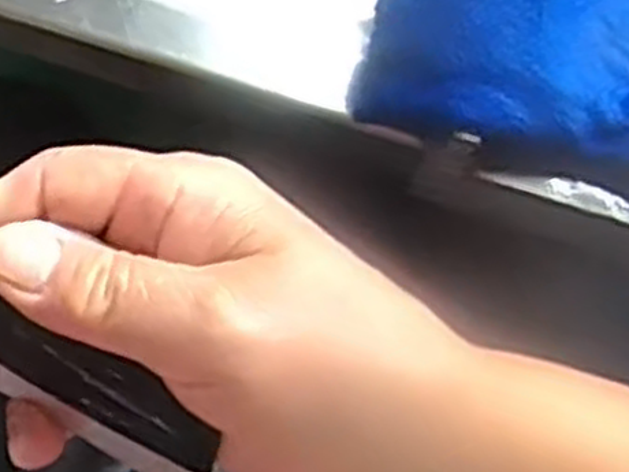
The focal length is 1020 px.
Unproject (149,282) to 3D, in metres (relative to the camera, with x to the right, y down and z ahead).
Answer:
(-0.036, 0.010, 0.224)

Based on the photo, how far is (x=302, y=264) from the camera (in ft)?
0.755

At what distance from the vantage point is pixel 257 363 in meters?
0.221

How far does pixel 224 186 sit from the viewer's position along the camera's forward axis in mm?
240

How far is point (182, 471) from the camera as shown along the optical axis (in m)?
0.272

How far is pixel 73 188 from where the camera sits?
239 mm

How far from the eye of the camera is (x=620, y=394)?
279 mm

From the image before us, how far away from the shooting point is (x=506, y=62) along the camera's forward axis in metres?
0.335

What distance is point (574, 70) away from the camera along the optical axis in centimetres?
34.4

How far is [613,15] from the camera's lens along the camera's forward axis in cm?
36.2
